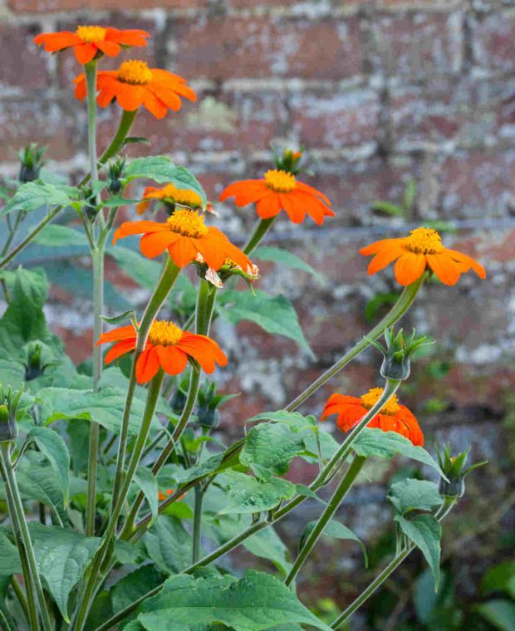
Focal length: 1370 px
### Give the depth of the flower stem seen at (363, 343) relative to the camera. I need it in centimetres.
It's about 83 cm away.

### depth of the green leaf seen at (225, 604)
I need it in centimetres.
Close to 75 cm.

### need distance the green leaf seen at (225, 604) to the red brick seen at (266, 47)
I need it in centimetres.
My estimate is 98 cm.

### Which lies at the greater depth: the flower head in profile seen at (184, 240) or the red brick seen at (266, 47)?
It would be the red brick.

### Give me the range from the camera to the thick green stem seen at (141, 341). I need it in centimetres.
I'd say 74 cm.

